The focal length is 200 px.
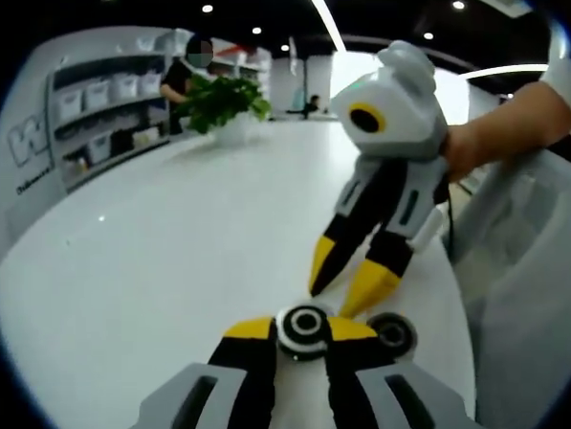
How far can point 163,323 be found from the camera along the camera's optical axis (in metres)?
0.130

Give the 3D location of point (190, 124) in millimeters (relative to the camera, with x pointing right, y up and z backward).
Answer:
(-356, 336, -652)

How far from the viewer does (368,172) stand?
0.528 feet

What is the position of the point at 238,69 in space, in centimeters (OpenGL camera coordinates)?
(-80.8, 241.6, -270.3)

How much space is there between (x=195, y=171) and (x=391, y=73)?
483 millimetres

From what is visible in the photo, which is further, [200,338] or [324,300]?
[324,300]

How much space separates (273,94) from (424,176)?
517.9 centimetres

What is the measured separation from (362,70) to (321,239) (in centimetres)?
527.1

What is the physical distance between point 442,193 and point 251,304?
17.2 centimetres

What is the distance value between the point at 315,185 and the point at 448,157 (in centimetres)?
25.8

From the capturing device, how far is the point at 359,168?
0.569 ft

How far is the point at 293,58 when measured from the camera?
63.34 inches

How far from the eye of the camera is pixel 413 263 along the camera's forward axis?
0.182m

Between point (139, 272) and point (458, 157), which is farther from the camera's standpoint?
point (139, 272)

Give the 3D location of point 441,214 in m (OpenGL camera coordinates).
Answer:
(0.098, 0.001, -0.101)

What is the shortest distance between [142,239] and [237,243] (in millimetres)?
144

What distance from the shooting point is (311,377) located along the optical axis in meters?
0.099

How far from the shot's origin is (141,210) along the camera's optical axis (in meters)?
0.307

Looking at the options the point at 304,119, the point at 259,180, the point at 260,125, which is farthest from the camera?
the point at 304,119

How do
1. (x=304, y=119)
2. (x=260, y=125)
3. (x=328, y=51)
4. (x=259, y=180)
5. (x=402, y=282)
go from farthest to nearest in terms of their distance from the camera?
(x=328, y=51) → (x=304, y=119) → (x=260, y=125) → (x=259, y=180) → (x=402, y=282)

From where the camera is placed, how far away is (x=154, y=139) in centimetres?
191.5

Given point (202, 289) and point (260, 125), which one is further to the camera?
point (260, 125)

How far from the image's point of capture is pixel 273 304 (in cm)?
15.3
